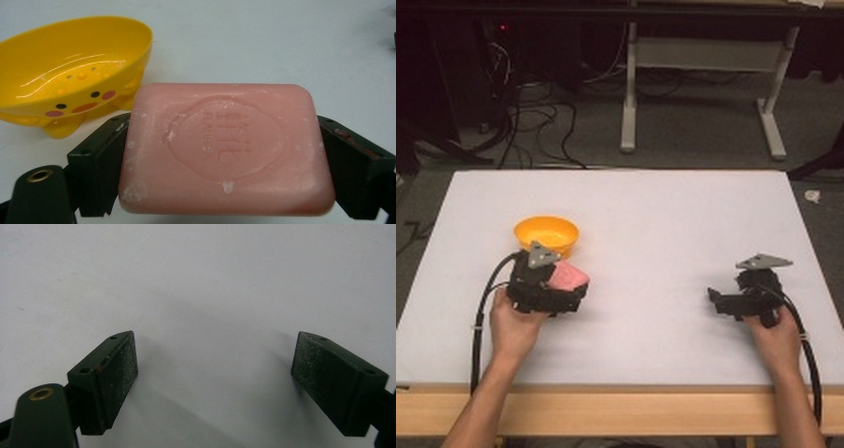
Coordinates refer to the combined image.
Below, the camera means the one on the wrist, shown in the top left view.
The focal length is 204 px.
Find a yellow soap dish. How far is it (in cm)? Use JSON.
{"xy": [70, 70], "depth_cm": 17.0}
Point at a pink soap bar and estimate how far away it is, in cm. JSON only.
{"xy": [226, 148], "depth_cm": 7.2}
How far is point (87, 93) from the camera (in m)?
0.127
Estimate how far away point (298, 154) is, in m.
0.071
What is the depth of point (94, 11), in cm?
25.5
